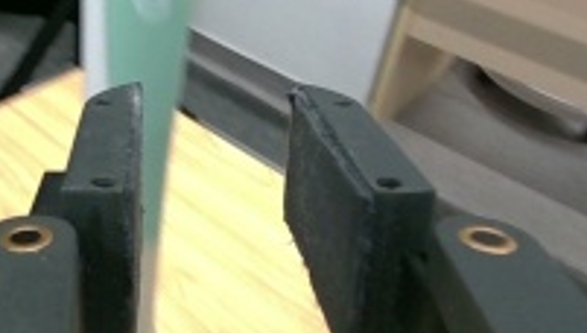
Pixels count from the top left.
I'd like the distance from the camera to the surface at (547, 127).
a. 7 ft
b. 3 ft
a
If I'm looking through this camera, how far away is the surface at (220, 80)?
a. 4 ft
b. 6 ft
b
Of the surface at (348, 179) and the surface at (313, 77), which has the smaller depth?
a. the surface at (348, 179)
b. the surface at (313, 77)
a
What is the depth separation between the surface at (416, 223) and the surface at (570, 89), the farther of the two?
a. 5 ft
b. 2 ft
a
how far away is the surface at (547, 127) from the surface at (313, 77)
a. 1 ft
b. 2 ft
c. 4 ft
b
How far is it from the surface at (416, 223) over to the surface at (570, 89)?
a. 5 ft
b. 2 ft
c. 3 ft
a
Give an estimate of the distance between the surface at (354, 229) and the surface at (220, 80).
a. 11 ft
b. 6 ft
b
